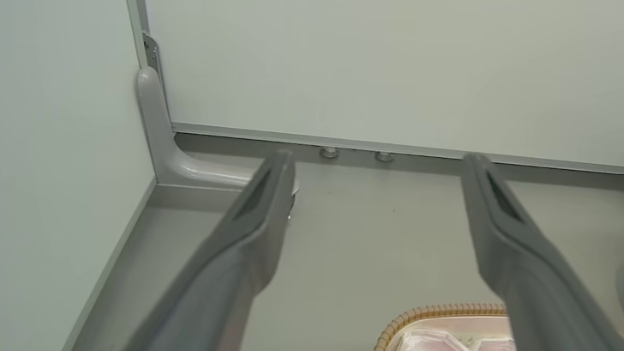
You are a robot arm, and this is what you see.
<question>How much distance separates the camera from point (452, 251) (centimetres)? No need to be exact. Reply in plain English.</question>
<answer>About 68 cm.</answer>
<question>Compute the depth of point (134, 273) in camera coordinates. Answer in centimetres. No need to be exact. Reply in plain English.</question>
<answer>63 cm from the camera.</answer>
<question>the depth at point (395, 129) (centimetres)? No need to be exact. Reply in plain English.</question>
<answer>The camera is 73 cm from point (395, 129).</answer>
